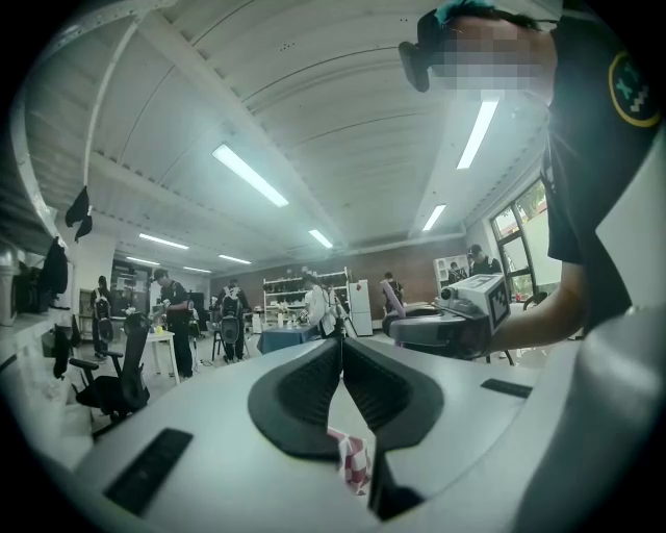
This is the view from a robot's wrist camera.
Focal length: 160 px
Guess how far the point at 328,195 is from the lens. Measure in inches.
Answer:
102 in
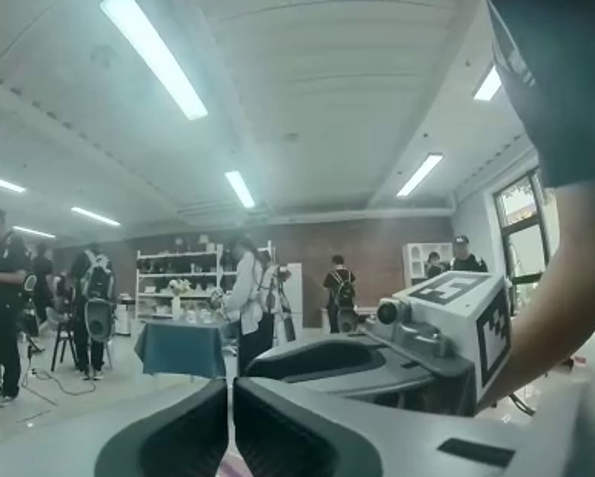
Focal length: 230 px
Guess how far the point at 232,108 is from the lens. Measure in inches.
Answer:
82 in
